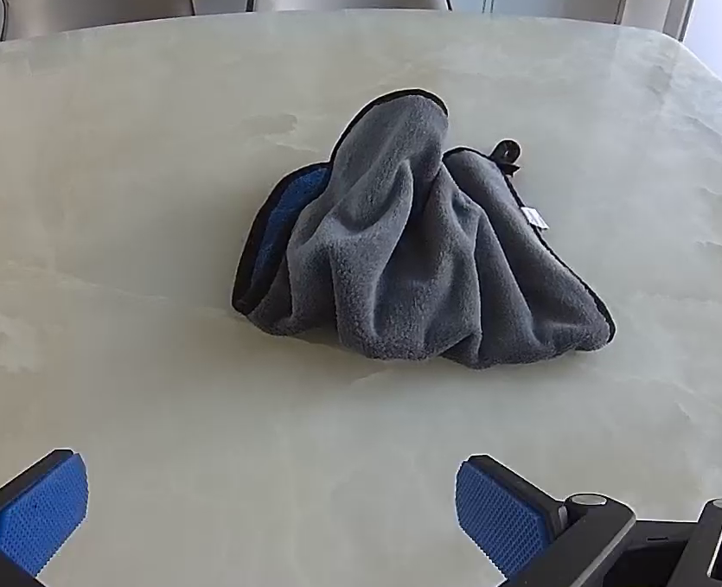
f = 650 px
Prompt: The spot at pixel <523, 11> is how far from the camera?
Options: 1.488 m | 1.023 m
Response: 1.488 m

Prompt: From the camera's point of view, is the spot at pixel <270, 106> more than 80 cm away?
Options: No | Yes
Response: No

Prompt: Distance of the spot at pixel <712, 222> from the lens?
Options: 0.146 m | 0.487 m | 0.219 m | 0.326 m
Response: 0.487 m

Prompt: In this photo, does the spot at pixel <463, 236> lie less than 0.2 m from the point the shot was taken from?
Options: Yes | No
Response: No

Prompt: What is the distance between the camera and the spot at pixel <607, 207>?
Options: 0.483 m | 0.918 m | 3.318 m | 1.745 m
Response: 0.483 m

